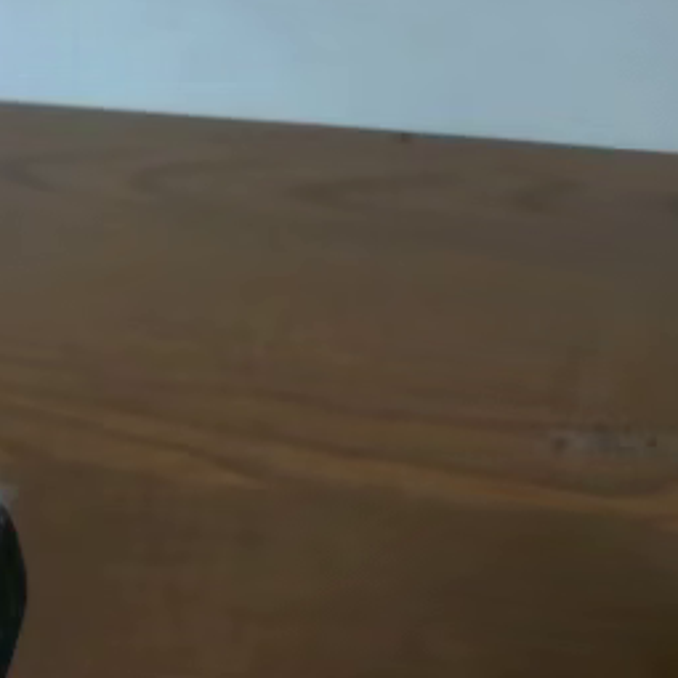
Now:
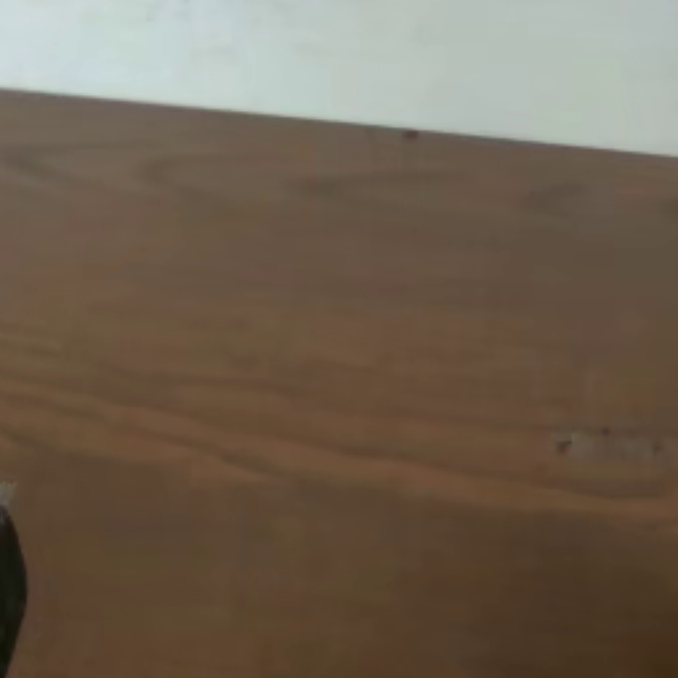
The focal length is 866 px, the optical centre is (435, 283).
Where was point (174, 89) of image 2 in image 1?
[167, 96]
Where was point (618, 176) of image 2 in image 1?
[612, 174]
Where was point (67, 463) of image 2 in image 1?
[65, 472]
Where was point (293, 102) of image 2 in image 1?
[287, 107]
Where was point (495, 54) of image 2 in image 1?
[487, 55]
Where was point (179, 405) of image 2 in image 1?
[175, 412]
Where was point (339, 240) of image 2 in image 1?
[333, 244]
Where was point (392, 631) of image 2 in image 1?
[389, 633]
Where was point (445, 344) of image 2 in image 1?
[440, 345]
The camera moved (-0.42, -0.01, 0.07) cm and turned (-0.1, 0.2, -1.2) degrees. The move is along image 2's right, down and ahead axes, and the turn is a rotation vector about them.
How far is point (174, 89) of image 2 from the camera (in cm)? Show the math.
Match in image 1: (167, 96)
Lens distortion: small
Without the rotation = (167, 96) rotated by (0.1, -0.2, 1.2) degrees = (168, 89)
Disparity in x = 168 - 174 = -6 px, too small to triangulate
Estimated depth ≈ 61.7 cm
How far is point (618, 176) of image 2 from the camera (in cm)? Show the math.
Match in image 1: (612, 174)
Lens distortion: small
Without the rotation = (612, 174) rotated by (0.1, -0.2, 1.2) degrees = (611, 176)
Disparity in x = 611 - 618 = -7 px, too small to triangulate
Estimated depth ≈ 57.2 cm
